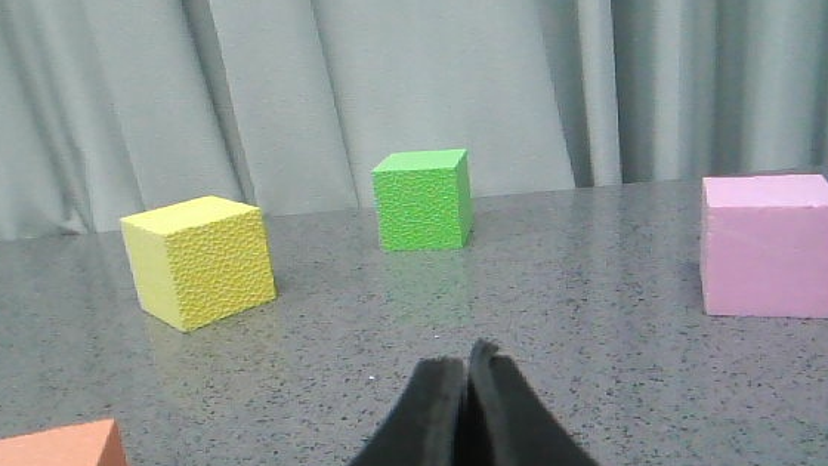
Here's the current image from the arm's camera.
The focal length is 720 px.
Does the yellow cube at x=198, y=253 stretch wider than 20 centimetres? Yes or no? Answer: no
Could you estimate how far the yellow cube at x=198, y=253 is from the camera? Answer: approx. 414 millimetres
